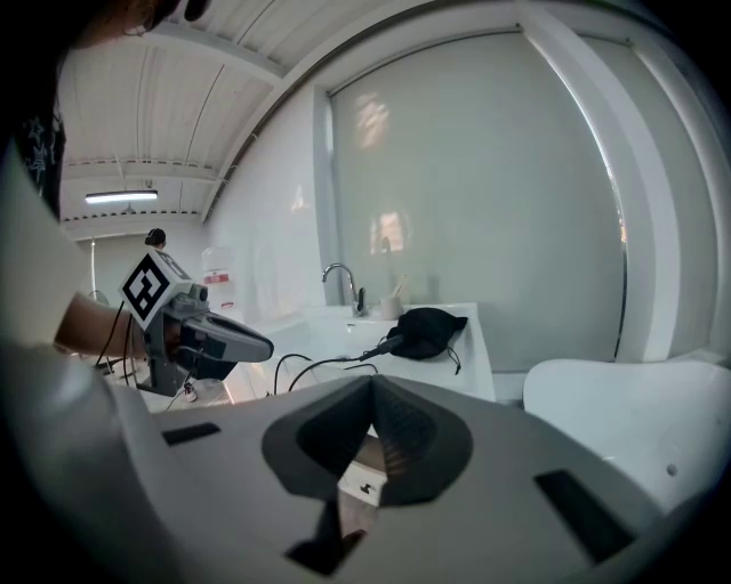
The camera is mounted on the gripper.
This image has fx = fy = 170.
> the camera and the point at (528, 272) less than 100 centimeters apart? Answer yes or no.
Yes.
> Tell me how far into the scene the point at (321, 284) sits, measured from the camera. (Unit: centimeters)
About 95.8 centimeters.
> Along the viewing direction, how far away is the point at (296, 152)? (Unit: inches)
About 38.5 inches.
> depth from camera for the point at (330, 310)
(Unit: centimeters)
About 88.8 centimeters.
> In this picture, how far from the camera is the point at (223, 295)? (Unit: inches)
About 42.1 inches.
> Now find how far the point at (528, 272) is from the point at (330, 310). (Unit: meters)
About 0.949 meters.
